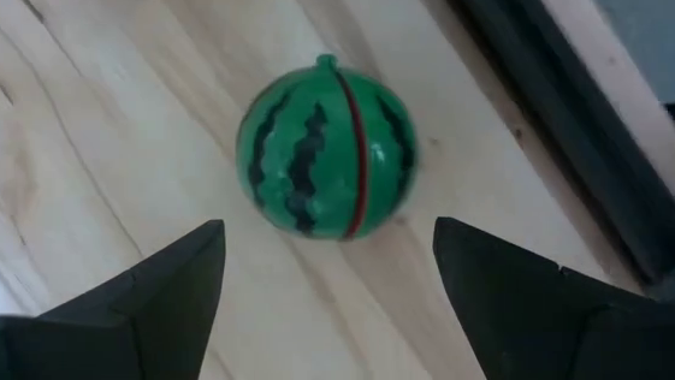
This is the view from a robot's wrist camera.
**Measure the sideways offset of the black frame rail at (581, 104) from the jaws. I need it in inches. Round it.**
4 in right

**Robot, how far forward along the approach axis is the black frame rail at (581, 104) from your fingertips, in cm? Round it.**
~5 cm

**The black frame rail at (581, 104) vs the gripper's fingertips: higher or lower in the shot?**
Higher

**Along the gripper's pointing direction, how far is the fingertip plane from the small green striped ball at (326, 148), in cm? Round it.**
~2 cm

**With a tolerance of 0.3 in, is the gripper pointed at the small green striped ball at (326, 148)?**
No

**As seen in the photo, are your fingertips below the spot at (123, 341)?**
No

